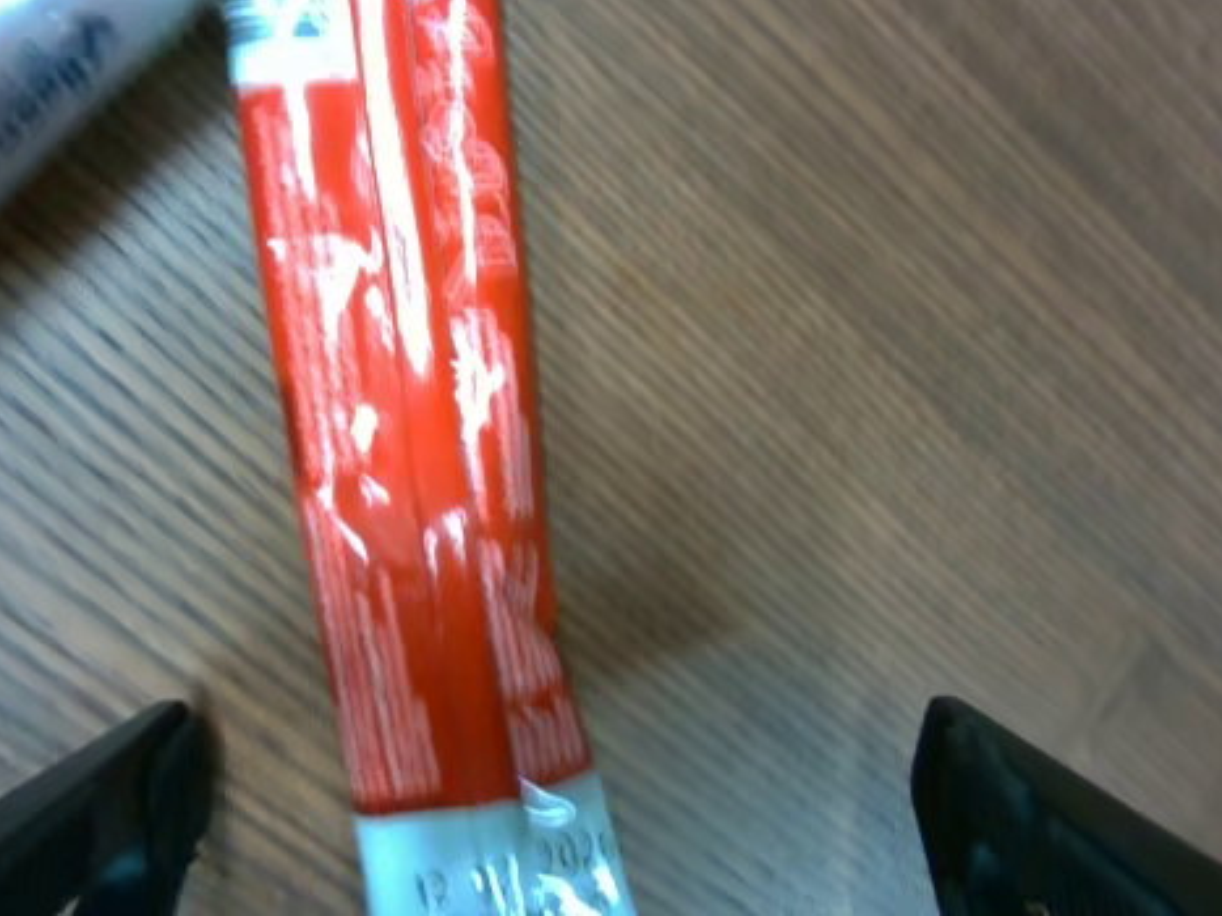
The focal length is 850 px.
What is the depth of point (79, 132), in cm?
9.4
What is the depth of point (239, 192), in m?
0.10
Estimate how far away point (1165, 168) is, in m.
0.13
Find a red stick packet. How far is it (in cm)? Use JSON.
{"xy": [370, 82], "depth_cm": 9.3}
